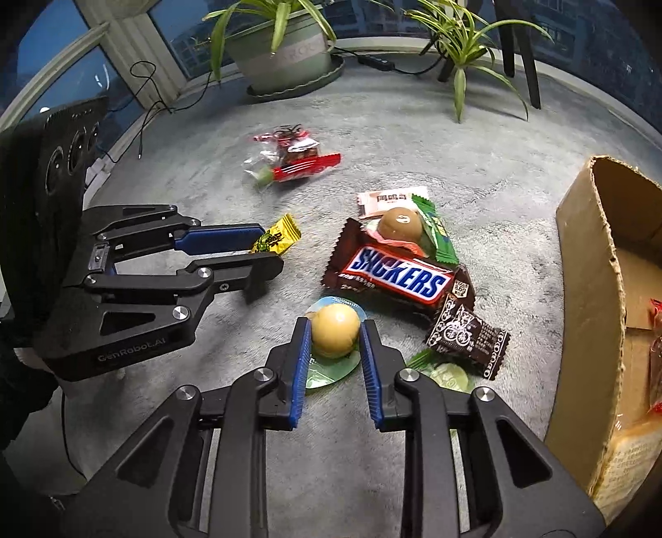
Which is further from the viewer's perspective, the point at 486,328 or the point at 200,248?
the point at 200,248

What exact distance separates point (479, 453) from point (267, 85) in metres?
0.392

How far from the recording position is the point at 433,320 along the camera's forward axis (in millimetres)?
116

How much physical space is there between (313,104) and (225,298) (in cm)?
24.0

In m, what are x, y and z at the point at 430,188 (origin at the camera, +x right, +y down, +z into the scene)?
(0.071, -0.053, 0.170)

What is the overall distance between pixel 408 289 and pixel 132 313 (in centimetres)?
13.0

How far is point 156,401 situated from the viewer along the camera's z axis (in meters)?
0.142

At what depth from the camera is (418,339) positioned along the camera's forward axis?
128mm

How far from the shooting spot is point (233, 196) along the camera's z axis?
0.217 metres

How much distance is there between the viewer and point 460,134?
0.189m

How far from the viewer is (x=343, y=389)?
125 mm

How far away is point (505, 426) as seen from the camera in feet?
0.164

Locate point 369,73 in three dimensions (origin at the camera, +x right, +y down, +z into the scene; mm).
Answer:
(52, -259, 280)

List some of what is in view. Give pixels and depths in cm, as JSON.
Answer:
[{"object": "grey carpet", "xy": [497, 174], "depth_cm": 16.2}, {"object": "packet", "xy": [276, 240], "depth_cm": 15.5}, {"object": "brown ball candy", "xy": [400, 226], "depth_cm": 14.0}, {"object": "yellow ball candy", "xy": [335, 331], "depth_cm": 11.9}]

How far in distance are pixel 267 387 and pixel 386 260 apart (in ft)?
0.288

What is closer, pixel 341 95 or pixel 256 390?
pixel 256 390

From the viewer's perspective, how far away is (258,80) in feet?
0.888

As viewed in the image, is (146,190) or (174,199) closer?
(174,199)
